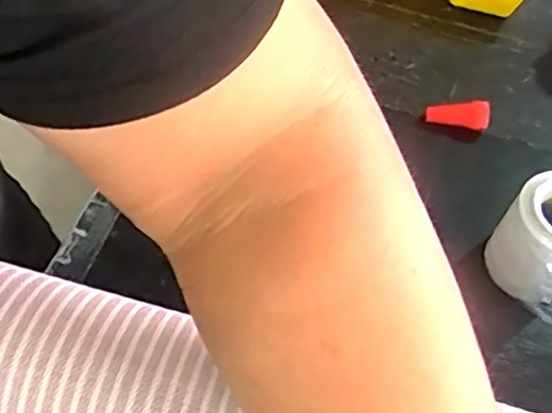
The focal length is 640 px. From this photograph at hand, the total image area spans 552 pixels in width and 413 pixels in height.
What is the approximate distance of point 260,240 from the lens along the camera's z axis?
0.657 feet

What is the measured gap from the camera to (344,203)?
0.645 ft

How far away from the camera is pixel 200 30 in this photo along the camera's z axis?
17.1cm

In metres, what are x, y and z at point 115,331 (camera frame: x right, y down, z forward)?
(-0.072, 0.056, 0.291)

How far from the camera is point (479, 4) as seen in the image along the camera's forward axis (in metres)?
0.480

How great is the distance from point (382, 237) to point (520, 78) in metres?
0.316

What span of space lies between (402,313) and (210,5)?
0.107 metres

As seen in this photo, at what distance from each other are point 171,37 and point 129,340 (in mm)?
164

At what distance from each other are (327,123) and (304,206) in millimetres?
27

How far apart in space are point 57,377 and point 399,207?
6.70 inches

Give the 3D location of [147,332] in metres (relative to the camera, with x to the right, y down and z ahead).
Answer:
(-0.058, 0.056, 0.290)

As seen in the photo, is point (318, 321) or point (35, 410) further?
point (35, 410)

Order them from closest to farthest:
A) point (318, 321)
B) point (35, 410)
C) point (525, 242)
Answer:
point (318, 321), point (35, 410), point (525, 242)

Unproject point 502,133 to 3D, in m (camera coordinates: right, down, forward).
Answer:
(0.155, -0.051, 0.436)

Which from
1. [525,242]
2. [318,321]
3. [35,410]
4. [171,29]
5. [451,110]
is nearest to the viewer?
[171,29]

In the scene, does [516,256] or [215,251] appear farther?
[516,256]

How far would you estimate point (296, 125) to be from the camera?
0.642 feet

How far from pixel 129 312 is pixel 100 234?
10.4 cm

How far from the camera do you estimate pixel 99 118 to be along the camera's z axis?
176 mm

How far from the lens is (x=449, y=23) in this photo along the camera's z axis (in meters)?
0.484

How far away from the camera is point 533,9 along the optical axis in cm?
48.5

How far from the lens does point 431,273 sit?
20.8 cm

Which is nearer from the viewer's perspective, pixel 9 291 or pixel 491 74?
pixel 9 291
